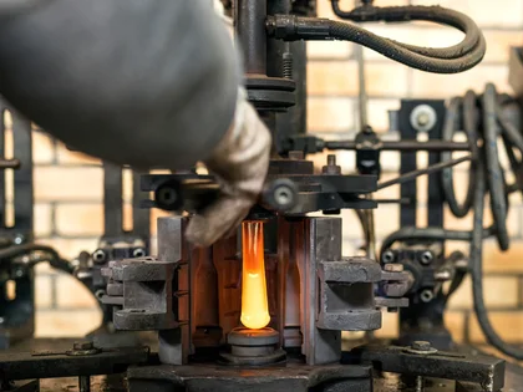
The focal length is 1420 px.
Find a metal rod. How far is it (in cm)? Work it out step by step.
Pixel: (404, 146)
Endpoints: (324, 144), (468, 146)
Span in pixels = √((468 − 324)² + (146 − 144)²) = 144 px
Physical span ≈ 21.9 cm
Distance = focal length × physical span / span in pixels = 1420 × 21.9 / 144 = 216.0 cm
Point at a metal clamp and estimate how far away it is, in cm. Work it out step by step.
Pixel: (435, 364)
Endpoints: (351, 351), (503, 373)
Span in pixels = √((503 − 351)² + (373 − 351)²) = 154 px
Physical span ≈ 20.0 cm
Distance = focal length × physical span / span in pixels = 1420 × 20.0 / 154 = 184.4 cm
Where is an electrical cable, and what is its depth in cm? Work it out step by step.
Pixel: (494, 167)
Endpoints: (486, 85), (503, 250)
Span in pixels = √((503 − 486)² + (250 − 85)²) = 166 px
Physical span ≈ 25.6 cm
Distance = focal length × physical span / span in pixels = 1420 × 25.6 / 166 = 219.0 cm
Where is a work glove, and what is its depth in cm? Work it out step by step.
Pixel: (234, 176)
Endpoints: (209, 244), (255, 111)
Span in pixels = √((255 − 209)² + (244 − 111)²) = 141 px
Physical span ≈ 15.7 cm
Distance = focal length × physical span / span in pixels = 1420 × 15.7 / 141 = 158.1 cm
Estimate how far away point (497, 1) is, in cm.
269.6
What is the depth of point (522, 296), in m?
2.755
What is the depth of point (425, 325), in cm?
215.6
